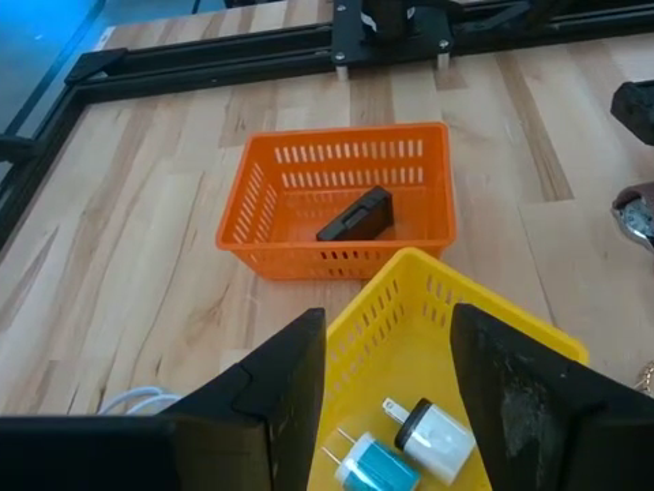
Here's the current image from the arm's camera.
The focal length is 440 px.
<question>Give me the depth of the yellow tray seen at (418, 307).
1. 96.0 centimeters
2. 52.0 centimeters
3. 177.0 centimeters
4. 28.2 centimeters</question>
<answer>4</answer>
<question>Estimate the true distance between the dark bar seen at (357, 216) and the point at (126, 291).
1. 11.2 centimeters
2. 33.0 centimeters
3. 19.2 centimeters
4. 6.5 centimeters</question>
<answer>3</answer>
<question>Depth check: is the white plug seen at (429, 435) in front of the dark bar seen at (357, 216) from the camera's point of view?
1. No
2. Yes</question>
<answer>2</answer>
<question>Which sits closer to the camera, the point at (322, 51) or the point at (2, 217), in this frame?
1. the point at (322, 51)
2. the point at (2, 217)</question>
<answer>2</answer>
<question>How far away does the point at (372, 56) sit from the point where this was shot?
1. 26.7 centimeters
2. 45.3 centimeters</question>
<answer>2</answer>
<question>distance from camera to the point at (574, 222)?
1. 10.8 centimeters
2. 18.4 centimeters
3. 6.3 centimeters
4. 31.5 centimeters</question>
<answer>4</answer>
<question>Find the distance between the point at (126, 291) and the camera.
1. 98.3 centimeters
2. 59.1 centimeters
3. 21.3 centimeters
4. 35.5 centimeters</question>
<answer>4</answer>
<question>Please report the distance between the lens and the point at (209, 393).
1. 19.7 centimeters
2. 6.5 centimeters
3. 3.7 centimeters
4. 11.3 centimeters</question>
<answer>2</answer>
